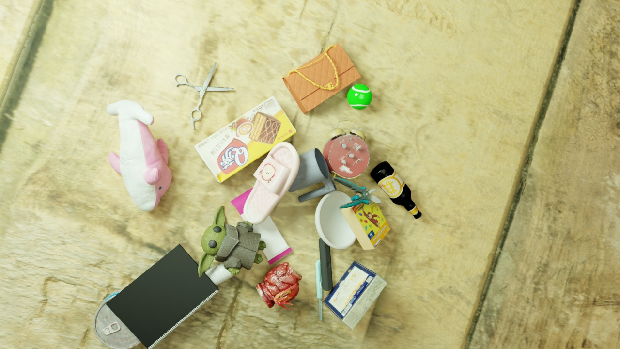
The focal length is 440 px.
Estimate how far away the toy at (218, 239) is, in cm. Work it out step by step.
Edge pixels: (222, 206), (199, 276)
Physical size across the view ≈ 17.9 cm
Size in the image = √((222 - 199)² + (276 - 206)²) = 74 px
Distance from the camera = focal length · physical size / size in the image = 440 · 17.9 / 74 = 106.4 cm
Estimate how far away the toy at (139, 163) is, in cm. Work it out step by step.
Edge pixels: (109, 104), (156, 206)
Physical size across the view ≈ 25.7 cm
Size in the image = √((156 - 109)² + (206 - 104)²) = 112 px
Distance from the camera = focal length · physical size / size in the image = 440 · 25.7 / 112 = 101.0 cm
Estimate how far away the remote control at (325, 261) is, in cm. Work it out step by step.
Edge pixels: (322, 239), (326, 291)
Physical size across the view ≈ 13.6 cm
Size in the image = √((326 - 322)² + (291 - 239)²) = 52 px
Distance from the camera = focal length · physical size / size in the image = 440 · 13.6 / 52 = 115.1 cm
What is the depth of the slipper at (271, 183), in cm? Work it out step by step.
Edge pixels: (294, 148), (244, 220)
Physical size across the view ≈ 21.0 cm
Size in the image = √((294 - 244)² + (220 - 148)²) = 88 px
Distance from the camera = focal length · physical size / size in the image = 440 · 21.0 / 88 = 105.0 cm
